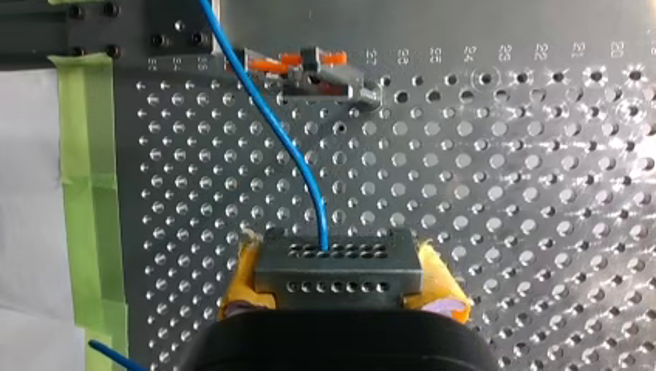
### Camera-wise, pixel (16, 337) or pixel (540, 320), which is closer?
Pixel (540, 320), it seems.

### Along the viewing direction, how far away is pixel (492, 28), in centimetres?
It's about 27.9 centimeters away.

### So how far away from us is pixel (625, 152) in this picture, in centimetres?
Looks like 26.9 centimeters.

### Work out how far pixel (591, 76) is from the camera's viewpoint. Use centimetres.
Its depth is about 26.9 centimeters.

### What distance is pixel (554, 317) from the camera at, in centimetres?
29.1 centimeters from the camera.

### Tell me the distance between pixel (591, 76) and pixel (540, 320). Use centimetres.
Looks like 15.0 centimeters.

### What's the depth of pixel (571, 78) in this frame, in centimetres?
I'd say 27.2 centimeters.

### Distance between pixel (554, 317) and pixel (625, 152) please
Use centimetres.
Approximately 10.8 centimeters.

